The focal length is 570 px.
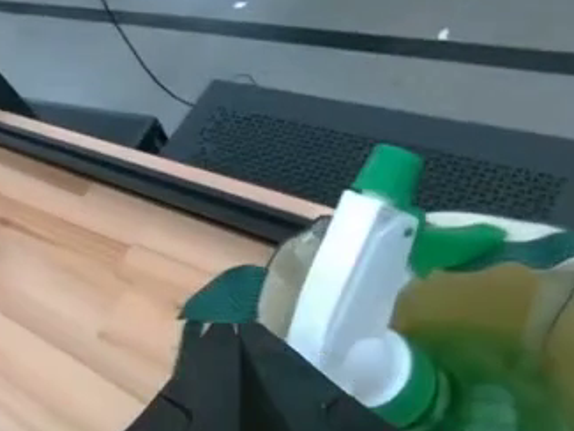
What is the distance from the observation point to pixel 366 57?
5.760 ft

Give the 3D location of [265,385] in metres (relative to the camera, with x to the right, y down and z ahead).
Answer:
(-0.003, 0.023, 0.077)

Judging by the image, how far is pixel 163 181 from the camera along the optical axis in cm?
42.7

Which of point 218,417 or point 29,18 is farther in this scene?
point 29,18

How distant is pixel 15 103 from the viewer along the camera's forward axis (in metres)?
0.658

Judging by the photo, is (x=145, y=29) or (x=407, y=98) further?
(x=145, y=29)

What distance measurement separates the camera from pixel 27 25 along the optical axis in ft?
8.307

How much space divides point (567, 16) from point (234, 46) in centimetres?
95.3

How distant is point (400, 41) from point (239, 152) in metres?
1.212

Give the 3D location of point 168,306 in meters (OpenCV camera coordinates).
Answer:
(-0.082, 0.063, 0.383)

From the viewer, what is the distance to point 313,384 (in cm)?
7.8

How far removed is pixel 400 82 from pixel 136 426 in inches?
65.90

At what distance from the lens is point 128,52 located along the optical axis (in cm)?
215.4

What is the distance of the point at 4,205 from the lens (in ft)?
1.605

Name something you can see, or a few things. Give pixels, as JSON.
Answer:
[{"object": "white-and-green spray bottle", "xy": [371, 288]}]

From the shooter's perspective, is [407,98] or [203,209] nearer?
[203,209]

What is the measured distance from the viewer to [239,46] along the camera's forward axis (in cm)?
196.6

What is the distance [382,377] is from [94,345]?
0.263 metres
